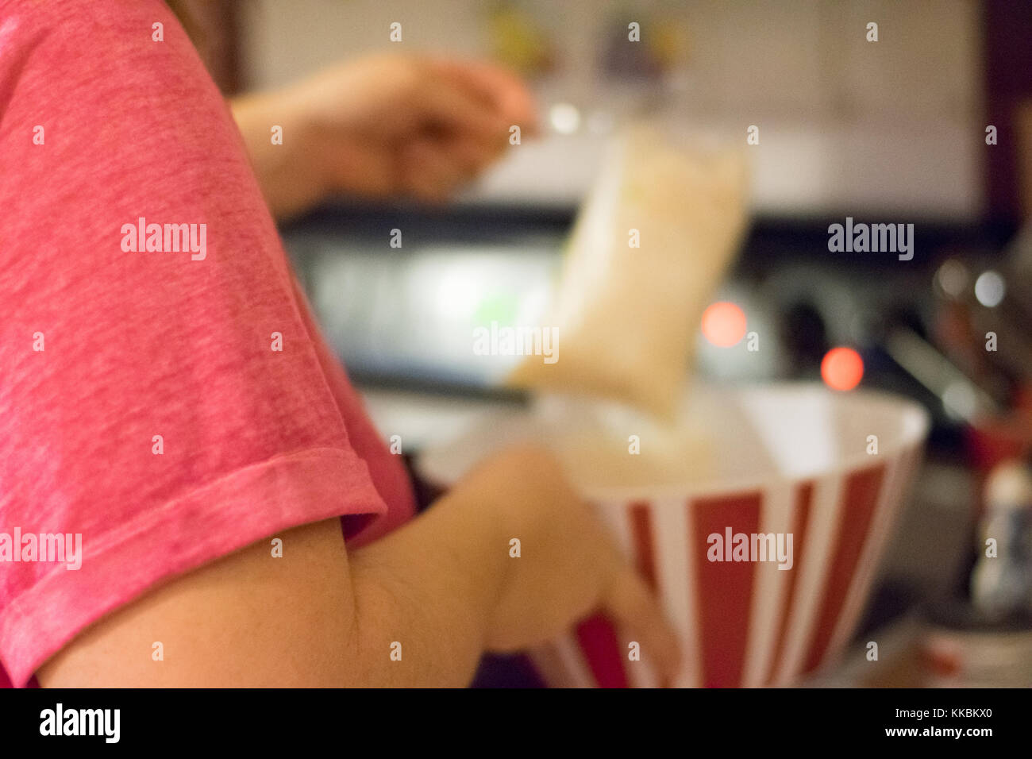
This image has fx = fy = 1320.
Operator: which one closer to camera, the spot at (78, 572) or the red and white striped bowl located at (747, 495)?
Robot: The spot at (78, 572).
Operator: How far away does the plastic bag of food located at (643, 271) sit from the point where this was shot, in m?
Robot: I'd estimate 0.788 m.
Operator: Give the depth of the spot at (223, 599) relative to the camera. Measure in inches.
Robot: It's roughly 18.3 in from the lens.
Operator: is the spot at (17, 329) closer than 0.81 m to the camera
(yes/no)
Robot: yes
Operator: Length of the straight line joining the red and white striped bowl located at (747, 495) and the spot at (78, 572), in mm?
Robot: I get 313 mm.
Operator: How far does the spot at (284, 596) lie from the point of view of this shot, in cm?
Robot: Around 46.8 cm.
